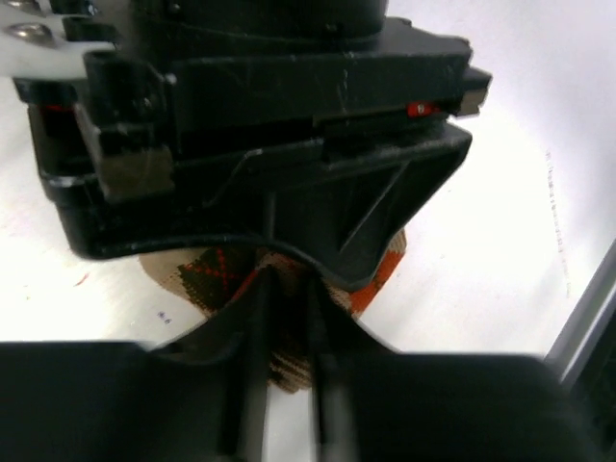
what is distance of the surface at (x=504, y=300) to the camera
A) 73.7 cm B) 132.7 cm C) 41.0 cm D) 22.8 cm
D
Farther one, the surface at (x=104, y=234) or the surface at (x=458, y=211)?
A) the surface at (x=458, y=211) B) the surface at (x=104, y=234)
A
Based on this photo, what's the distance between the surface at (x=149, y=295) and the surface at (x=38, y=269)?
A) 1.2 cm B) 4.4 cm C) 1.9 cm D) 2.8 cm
B
